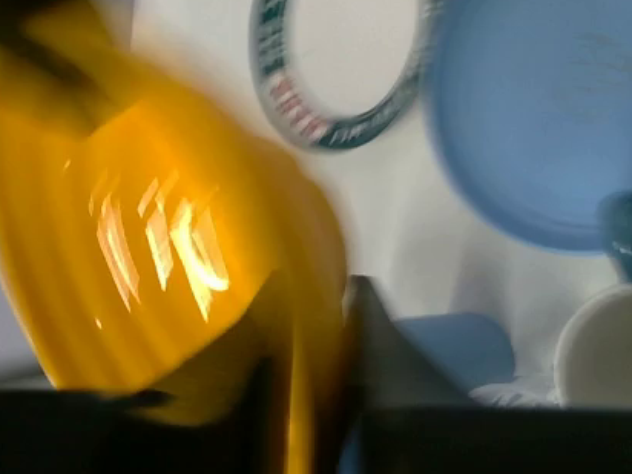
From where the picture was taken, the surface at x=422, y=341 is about 32.6 centimeters away.
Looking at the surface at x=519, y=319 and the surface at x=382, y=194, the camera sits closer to the surface at x=519, y=319.
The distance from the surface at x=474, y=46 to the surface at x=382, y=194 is 13.1 centimeters.
